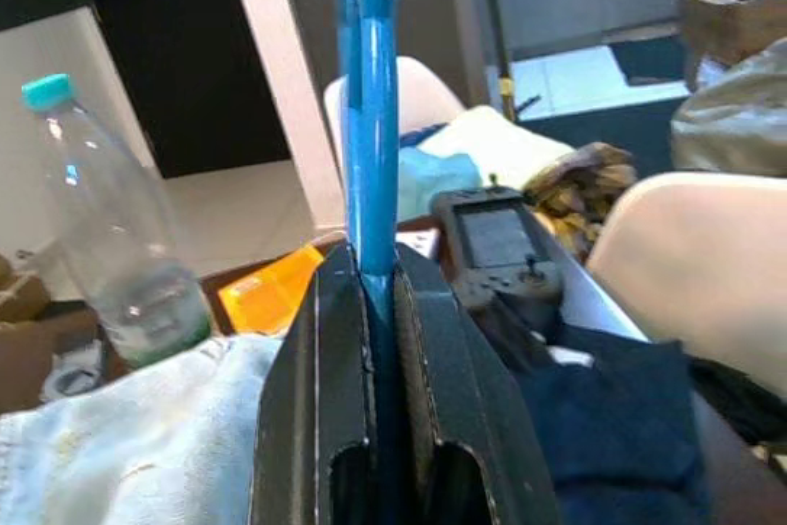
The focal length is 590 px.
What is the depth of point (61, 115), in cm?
38.2
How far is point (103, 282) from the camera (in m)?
0.402
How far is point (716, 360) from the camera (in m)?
0.545
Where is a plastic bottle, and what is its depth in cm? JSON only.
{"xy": [112, 222], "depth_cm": 39.4}
